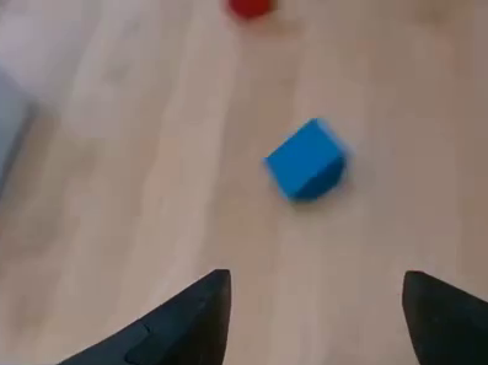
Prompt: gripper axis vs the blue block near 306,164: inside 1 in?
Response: yep

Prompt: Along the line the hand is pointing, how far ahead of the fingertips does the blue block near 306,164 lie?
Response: roughly 4.4 in

